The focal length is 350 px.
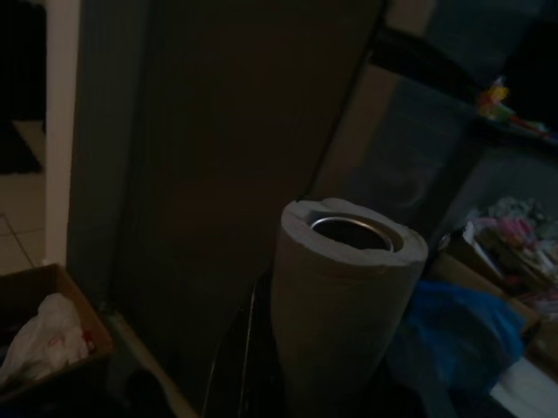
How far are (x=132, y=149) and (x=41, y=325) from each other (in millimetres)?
430

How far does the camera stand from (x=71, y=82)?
650 mm

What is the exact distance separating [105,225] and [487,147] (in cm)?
101.5

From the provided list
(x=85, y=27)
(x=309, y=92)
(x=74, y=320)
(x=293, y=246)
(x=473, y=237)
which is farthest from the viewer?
(x=473, y=237)

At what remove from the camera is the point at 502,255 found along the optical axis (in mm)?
1233

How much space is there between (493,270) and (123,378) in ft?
3.859

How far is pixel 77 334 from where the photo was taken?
75.9 centimetres

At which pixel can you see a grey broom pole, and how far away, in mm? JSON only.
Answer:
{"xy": [349, 295], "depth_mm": 58}

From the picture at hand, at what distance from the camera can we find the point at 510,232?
1223 mm

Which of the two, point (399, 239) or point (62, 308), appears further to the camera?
point (62, 308)

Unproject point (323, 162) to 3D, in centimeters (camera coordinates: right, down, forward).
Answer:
(5.6, -5.7, 46.5)

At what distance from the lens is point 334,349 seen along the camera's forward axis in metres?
0.061

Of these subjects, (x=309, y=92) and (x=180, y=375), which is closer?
(x=309, y=92)

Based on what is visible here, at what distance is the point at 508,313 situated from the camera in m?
1.075

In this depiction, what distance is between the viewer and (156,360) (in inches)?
34.46

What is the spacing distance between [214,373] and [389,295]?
1.41 inches

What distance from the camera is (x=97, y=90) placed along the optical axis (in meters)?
0.676

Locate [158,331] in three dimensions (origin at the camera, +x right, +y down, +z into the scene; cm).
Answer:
(-29.1, 30.0, 83.9)
